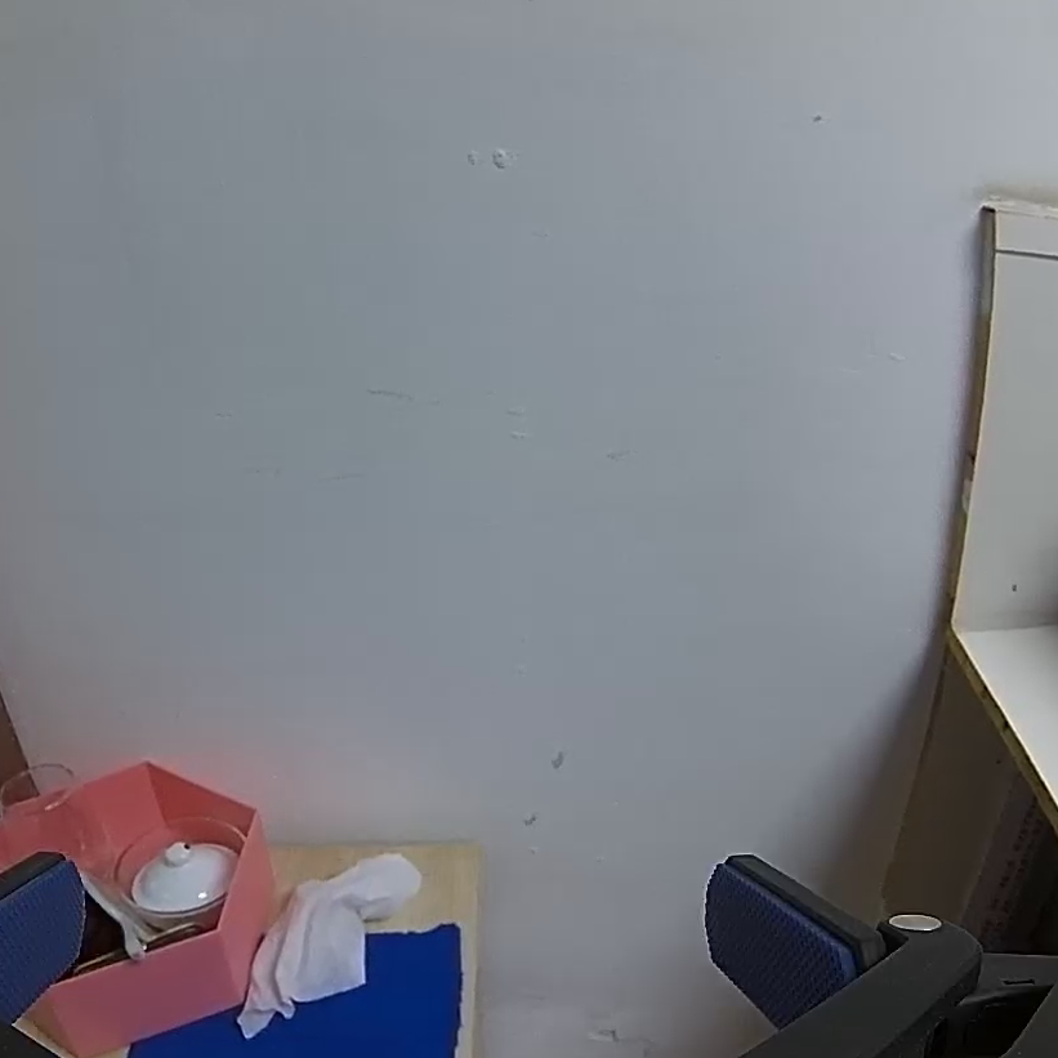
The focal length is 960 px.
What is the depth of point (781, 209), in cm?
58.0
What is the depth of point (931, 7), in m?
0.49
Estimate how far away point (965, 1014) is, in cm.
7.5
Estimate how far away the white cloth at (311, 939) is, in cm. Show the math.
True size ≈ 8.2 cm
Edges: (277, 919), (364, 970)
Size in the image = √((364 - 277)² + (970 - 919)²) = 101 px
Distance from the camera = focal length × true size / size in the image = 960 × 8.2 / 101 = 77.9 cm
